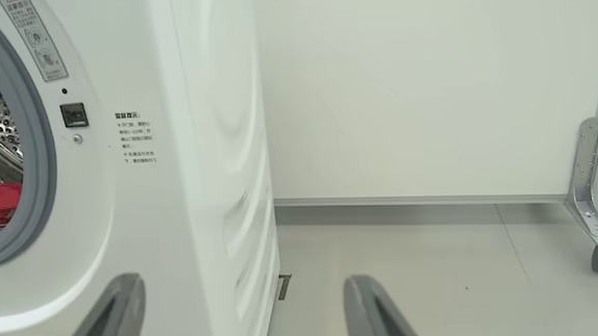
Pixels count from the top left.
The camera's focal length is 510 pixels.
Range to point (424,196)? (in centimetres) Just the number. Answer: 108.1
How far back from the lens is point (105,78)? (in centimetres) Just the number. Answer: 40.9
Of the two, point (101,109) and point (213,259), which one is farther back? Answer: point (213,259)
